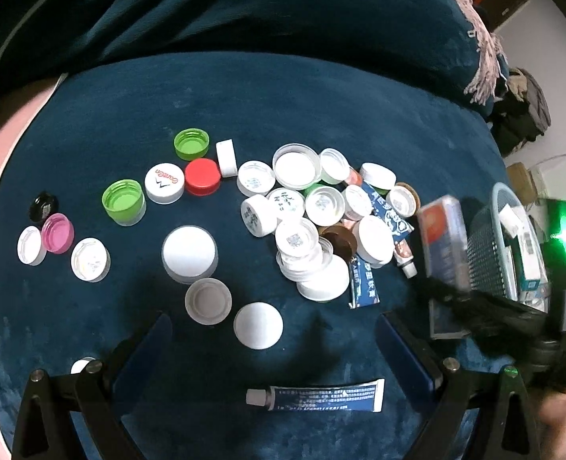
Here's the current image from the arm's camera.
Query: Is the tube seen at (316,394) or is pixel (448,241) the farther one from the camera? Answer "can't see it" if you can't see it.
Result: Pixel (448,241) is deeper.
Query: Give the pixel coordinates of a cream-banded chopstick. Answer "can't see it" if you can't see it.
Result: can't see it
